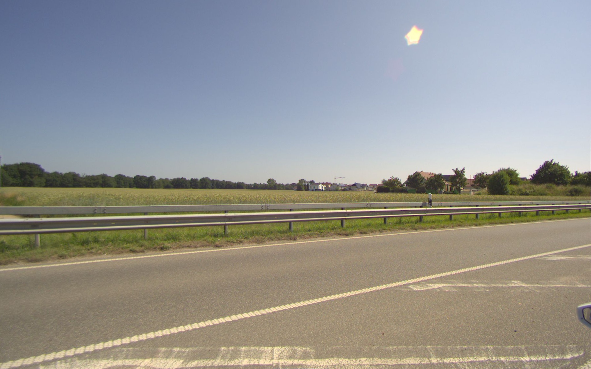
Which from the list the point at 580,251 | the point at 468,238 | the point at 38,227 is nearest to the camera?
the point at 38,227

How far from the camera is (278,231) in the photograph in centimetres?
883

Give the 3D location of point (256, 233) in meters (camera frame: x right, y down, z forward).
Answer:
(-1.12, 1.23, 8.28)

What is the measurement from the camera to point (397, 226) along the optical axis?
1051 cm

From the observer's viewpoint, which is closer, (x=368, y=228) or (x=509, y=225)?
(x=368, y=228)

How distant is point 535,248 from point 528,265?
2.13 metres

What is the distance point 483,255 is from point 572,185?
8734cm

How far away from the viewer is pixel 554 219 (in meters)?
14.8

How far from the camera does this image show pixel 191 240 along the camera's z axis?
23.4ft

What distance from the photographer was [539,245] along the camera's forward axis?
7.95 m

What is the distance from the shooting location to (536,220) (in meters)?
14.1

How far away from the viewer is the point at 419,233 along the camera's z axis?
952cm

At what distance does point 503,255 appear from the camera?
6.80m

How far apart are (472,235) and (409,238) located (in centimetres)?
257

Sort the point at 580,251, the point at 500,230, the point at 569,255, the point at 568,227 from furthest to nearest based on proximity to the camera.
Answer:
the point at 568,227, the point at 500,230, the point at 580,251, the point at 569,255

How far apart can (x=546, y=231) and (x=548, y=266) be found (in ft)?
20.8

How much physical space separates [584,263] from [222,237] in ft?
25.6

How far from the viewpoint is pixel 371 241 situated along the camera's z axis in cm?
796

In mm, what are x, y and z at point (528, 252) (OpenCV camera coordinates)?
(5387, 1478, 7069)

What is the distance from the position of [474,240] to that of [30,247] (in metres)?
10.5

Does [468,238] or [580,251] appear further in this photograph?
[468,238]

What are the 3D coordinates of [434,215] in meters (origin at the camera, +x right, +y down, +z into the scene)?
(6.48, 1.31, 14.33)
